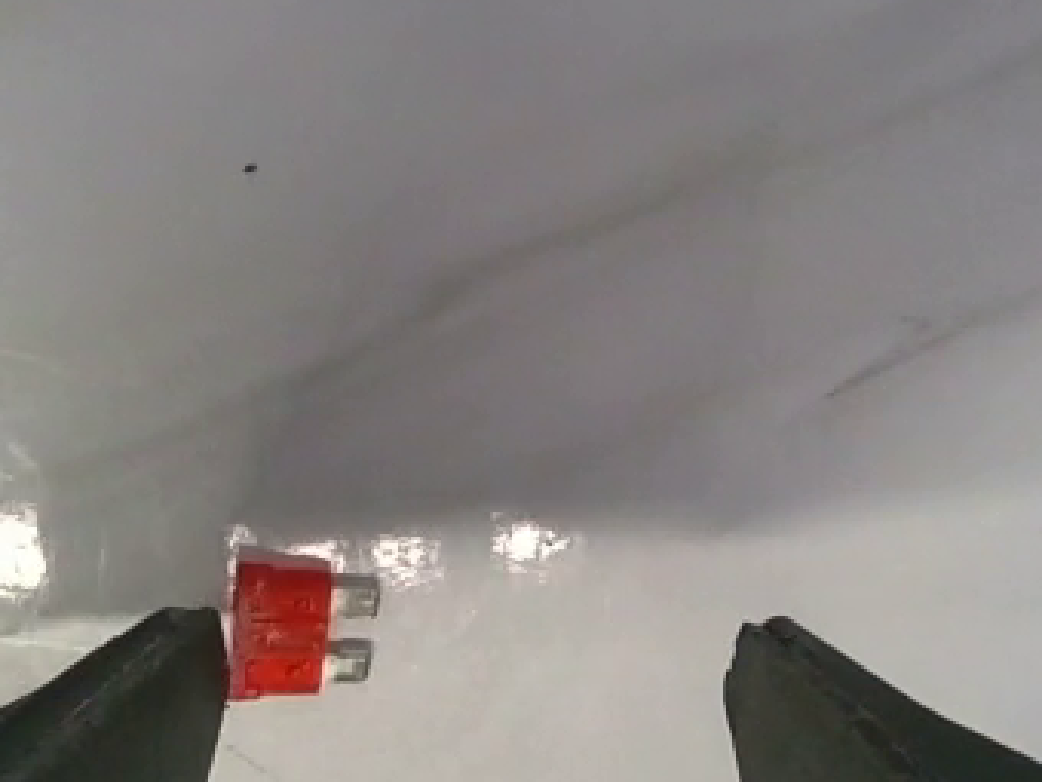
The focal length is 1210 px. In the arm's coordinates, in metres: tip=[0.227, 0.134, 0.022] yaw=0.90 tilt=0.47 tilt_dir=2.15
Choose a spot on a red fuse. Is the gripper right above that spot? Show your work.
Red fuse: at (289, 596)
Where the gripper would land: (439, 581)
Gap right in the picture ≈ -0.021 m
Gap up in the picture ≈ 0.000 m
Picture right, in the arm's axes = (cos(yaw), sin(yaw)) = (cos(0.90), sin(0.90)) = (0.622, 0.783)
Picture up, in the arm's axes = (-sin(yaw), cos(yaw)) = (-0.783, 0.622)
Move = gap right × picture right + gap up × picture up = -0.021 × (0.622, 0.783) + 0.000 × (-0.783, 0.622) = (-0.013, -0.016) m
Target = tip + move = (0.227, 0.134) + (-0.013, -0.016) = (0.214, 0.118) m
Distance to move = √((-0.013)² + (-0.016)²) = 0.021 m
Lined up (within 0.02 m)? 0.021 ≥ 0.02, so no
